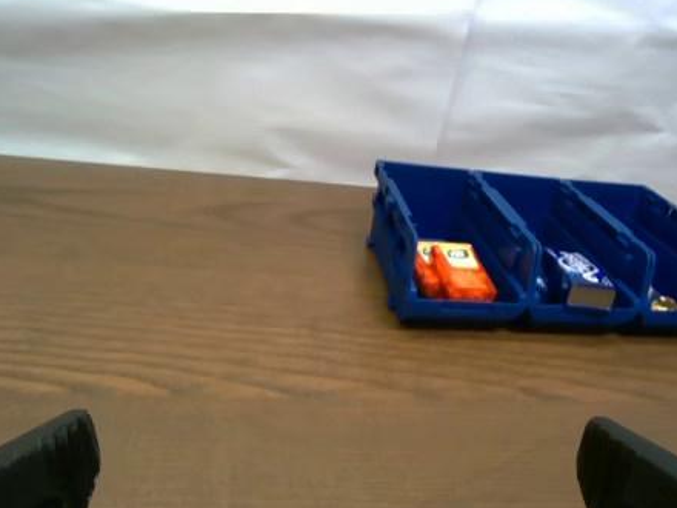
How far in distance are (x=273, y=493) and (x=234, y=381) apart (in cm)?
8.2

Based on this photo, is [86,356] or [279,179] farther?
[279,179]

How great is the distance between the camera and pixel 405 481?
279 mm

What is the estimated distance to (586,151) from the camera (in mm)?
605

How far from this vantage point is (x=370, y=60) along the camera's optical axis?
0.527 metres

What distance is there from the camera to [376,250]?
18.30 inches

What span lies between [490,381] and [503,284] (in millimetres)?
80

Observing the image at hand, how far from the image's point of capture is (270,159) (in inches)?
22.57

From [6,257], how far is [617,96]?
25.18 inches

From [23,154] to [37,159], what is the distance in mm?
16

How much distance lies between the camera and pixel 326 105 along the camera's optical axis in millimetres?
547

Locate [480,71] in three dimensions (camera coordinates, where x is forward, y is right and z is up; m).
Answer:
(0.544, 0.154, 0.197)

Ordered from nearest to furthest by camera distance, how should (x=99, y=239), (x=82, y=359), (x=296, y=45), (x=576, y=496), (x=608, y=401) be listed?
(x=576, y=496)
(x=82, y=359)
(x=608, y=401)
(x=99, y=239)
(x=296, y=45)

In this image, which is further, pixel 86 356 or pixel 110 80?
pixel 110 80

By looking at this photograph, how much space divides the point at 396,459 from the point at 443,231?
0.266 metres

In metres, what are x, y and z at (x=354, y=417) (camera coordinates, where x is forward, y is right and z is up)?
(0.312, 0.010, -0.103)

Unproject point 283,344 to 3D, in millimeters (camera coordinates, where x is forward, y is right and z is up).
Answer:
(359, -40, -65)

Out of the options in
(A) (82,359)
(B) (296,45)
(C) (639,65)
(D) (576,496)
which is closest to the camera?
(D) (576,496)

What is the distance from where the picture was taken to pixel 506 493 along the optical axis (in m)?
0.283

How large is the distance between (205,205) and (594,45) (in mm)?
451

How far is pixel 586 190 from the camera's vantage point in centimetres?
50.5

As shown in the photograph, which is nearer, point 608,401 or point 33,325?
point 33,325

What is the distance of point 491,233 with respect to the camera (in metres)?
0.425
